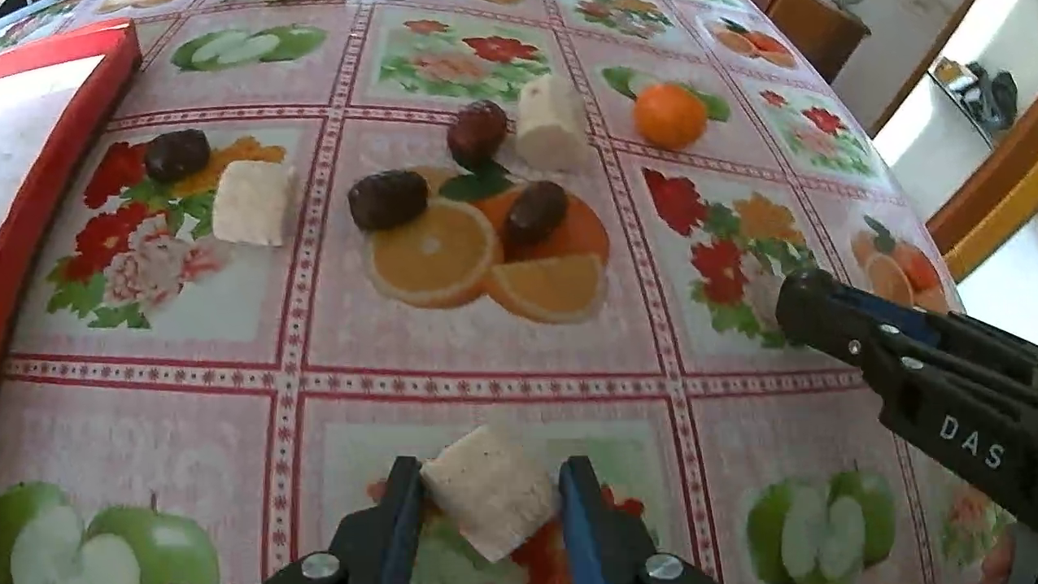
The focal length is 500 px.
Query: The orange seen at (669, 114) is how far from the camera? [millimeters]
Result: 203 millimeters.
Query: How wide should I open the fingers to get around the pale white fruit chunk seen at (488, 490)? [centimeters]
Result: 2.2 centimeters.
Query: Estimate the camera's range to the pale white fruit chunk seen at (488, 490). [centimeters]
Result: 10.4 centimeters.
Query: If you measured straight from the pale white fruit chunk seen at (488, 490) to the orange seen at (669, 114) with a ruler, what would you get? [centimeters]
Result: 18.8 centimeters.
